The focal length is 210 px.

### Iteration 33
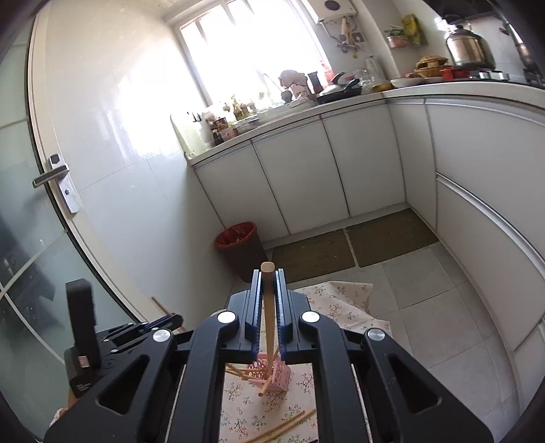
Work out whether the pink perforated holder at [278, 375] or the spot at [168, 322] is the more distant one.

The pink perforated holder at [278, 375] is the farther one.

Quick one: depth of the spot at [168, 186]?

Close to 95.5 cm.

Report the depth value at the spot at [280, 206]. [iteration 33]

I'd say 127.9 cm.

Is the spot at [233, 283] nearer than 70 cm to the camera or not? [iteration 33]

no


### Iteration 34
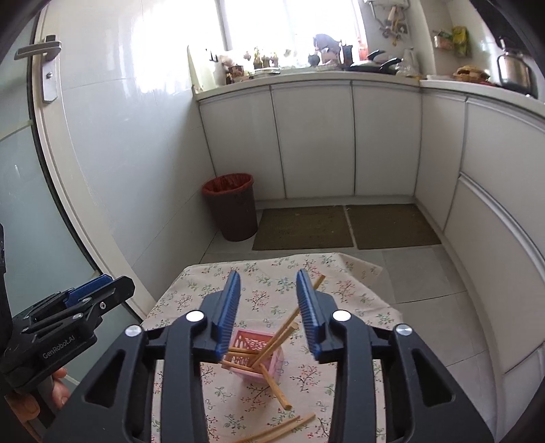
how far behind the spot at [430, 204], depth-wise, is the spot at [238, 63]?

The spot at [238, 63] sits 36.6 cm further back.

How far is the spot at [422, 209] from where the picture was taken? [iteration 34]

Looks like 101.3 cm.

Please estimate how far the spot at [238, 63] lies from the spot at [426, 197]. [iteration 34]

Straight line: 157.4 cm.

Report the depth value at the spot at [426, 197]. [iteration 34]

I'd estimate 90.8 cm.

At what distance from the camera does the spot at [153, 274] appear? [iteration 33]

I'd say 73.2 cm.

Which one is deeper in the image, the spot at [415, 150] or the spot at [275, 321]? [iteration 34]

That would be the spot at [415, 150].

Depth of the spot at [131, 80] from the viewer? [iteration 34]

49.0 cm, roughly.

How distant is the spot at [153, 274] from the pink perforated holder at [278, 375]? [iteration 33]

I get 61.4 cm.

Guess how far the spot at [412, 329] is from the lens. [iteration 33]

The spot at [412, 329] sits about 58.7 cm away.

